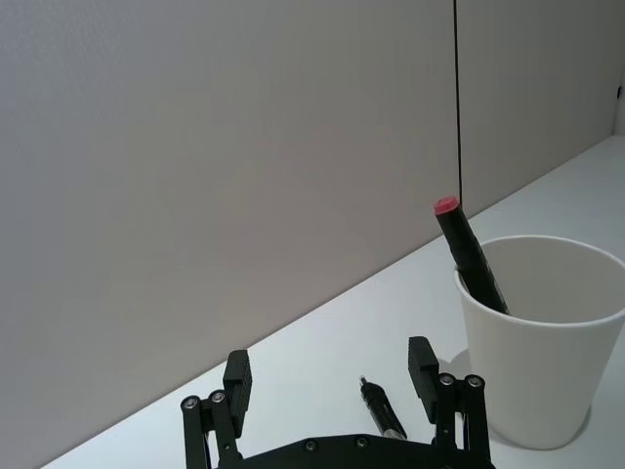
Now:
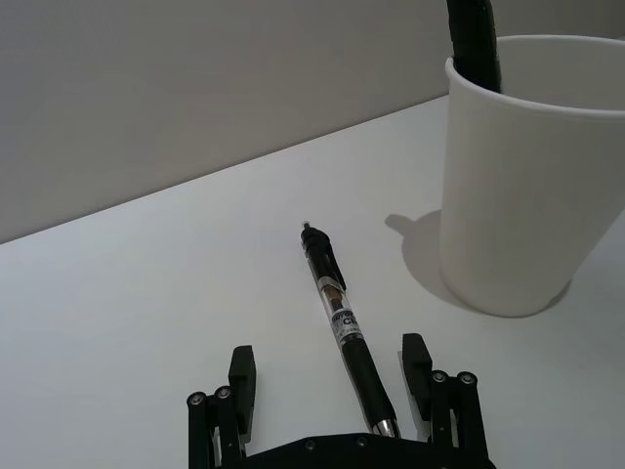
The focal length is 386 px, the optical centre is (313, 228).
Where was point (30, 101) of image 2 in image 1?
[151, 312]
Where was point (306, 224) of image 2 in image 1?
[363, 378]
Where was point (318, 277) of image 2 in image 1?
[383, 429]
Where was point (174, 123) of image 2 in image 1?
[247, 304]
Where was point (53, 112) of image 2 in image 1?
[165, 316]
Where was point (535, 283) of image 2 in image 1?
[556, 424]
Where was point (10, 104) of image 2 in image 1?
[138, 317]
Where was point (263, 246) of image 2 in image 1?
[331, 402]
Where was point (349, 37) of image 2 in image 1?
[369, 214]
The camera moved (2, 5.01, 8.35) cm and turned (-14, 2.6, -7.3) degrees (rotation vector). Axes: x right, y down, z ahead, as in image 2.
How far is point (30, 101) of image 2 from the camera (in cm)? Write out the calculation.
In image 1: (151, 312)
Lens distortion: small
Without the rotation = (151, 312) rotated by (14, -2.6, 7.3) degrees = (129, 195)
Parallax in x = 129 - 30 = 99 px
Pixels from centre = 129 - 313 = -184 px
Depth = (focal length * move right - pixels from centre * move ahead) / parallax = (386 * 2 - (-184) * 8.35) / 99 = (772 - (-1536.4)) / 99 = 2308.4 / 99 = 23.3 cm
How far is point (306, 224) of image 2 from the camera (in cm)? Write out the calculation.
In image 1: (363, 378)
Lens distortion: small
Without the rotation = (363, 378) rotated by (14, -2.6, 7.3) degrees = (330, 280)
Parallax in y = 280 - 224 = 56 px
Pixels from centre = 280 - 228 = 52 px
Depth = (focal length * move down - pixels from centre * move ahead) / parallax = (386 * 5.01 - 52 * 8.35) / 56 = (1933.86 - 434.2) / 56 = 1499.66 / 56 = 26.8 cm
